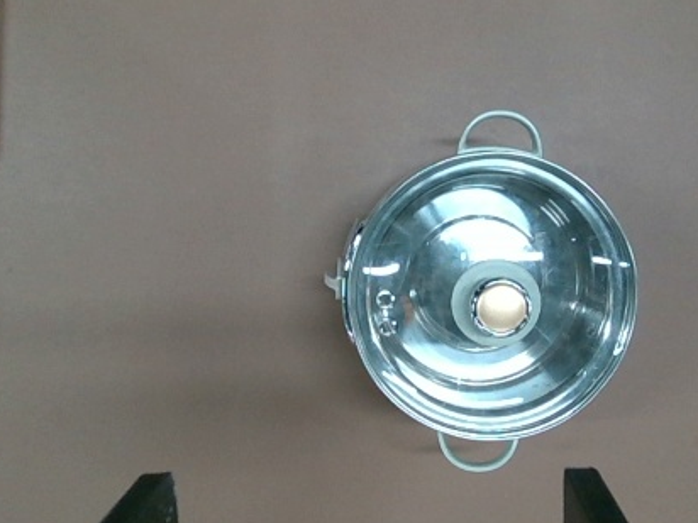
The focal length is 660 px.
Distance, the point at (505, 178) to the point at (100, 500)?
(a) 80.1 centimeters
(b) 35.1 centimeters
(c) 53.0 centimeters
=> c
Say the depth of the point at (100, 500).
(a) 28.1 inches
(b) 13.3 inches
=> a
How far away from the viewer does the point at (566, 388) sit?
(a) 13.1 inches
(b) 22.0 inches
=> b
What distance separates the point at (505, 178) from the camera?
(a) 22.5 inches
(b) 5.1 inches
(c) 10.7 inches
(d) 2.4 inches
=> a
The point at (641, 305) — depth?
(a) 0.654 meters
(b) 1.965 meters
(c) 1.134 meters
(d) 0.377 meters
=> a
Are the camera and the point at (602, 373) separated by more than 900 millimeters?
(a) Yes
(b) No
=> b
